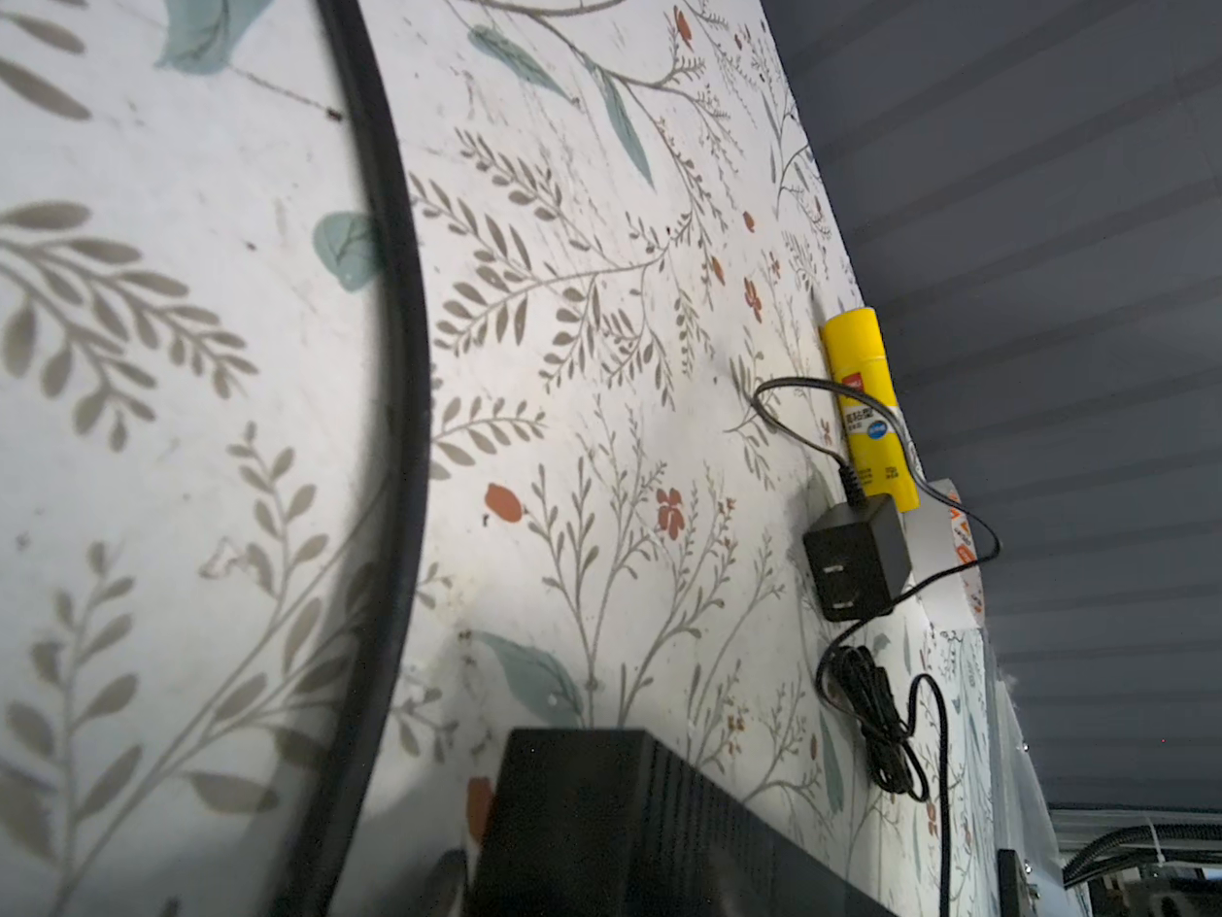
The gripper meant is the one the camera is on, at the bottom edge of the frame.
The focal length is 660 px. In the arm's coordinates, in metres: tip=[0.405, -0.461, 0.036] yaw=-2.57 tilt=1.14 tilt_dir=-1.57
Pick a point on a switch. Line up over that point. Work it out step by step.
Switch: pixel (657, 900)
Going straight down, the gripper lands at: (573, 894)
Gap right in the picture ~ 0.004 m
Gap up in the picture ~ 0.000 m
Picture right, in the arm's axes = (cos(yaw), sin(yaw)) = (cos(-2.57), sin(-2.57)) = (-0.841, -0.541)
Picture up, in the arm's axes = (-sin(yaw), cos(yaw)) = (0.541, -0.841)
Move = gap right * picture right + gap up * picture up = 0.004 * (-0.841, -0.541) + 0.000 * (0.541, -0.841) = (-0.003, -0.002) m
New position = tip + move = (0.405, -0.461) + (-0.003, -0.002) = (0.402, -0.463) m
Length of the move = sqrt((-0.003)**2 + (-0.002)**2) = 0.004 m
Lined up to begin with (within 0.02 m)? 0.004 < 0.02, so yes
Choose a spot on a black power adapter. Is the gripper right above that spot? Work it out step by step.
Black power adapter: pixel (855, 557)
Going straight down, the gripper lands at: (573, 894)
Gap right in the picture ~ 0.163 m
Gap up in the picture ~ 0.093 m
Picture right, in the arm's axes = (cos(yaw), sin(yaw)) = (cos(-2.57), sin(-2.57)) = (-0.841, -0.541)
Picture up, in the arm's axes = (-sin(yaw), cos(yaw)) = (0.541, -0.841)
Move = gap right * picture right + gap up * picture up = 0.163 * (-0.841, -0.541) + 0.093 * (0.541, -0.841) = (-0.087, -0.166) m
New position = tip + move = (0.405, -0.461) + (-0.087, -0.166) = (0.318, -0.627) m
Length of the move = sqrt((-0.087)**2 + (-0.166)**2) = 0.187 m
Lined up (within 0.02 m)? 0.187 >= 0.02, so no
